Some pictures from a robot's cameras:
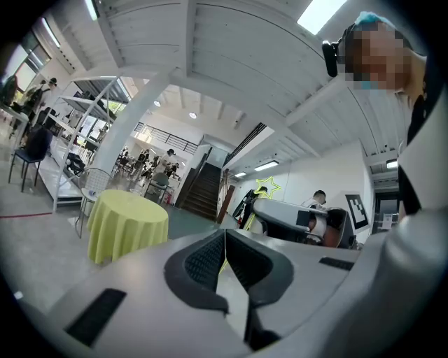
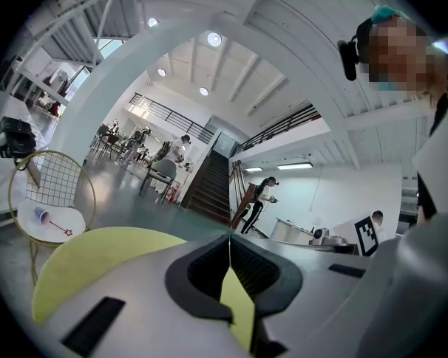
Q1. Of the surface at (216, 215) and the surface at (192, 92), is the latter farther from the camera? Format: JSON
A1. {"answer": true}

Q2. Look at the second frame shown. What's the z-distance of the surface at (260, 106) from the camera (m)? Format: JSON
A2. {"answer_m": 5.72}

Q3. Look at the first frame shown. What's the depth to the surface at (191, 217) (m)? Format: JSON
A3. {"answer_m": 2.60}

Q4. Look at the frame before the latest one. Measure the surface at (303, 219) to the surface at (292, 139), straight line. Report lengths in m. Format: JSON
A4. {"answer_m": 2.69}

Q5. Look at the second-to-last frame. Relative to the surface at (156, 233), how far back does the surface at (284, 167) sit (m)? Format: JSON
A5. {"answer_m": 2.36}

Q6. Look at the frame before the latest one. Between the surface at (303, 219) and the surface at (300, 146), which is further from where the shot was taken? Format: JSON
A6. {"answer": "surface at (300, 146)"}

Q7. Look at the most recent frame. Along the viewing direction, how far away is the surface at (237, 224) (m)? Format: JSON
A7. {"answer_m": 2.73}

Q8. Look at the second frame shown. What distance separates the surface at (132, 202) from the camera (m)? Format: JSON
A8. {"answer_m": 1.34}

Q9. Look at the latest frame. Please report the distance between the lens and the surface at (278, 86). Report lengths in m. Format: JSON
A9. {"answer_m": 4.01}

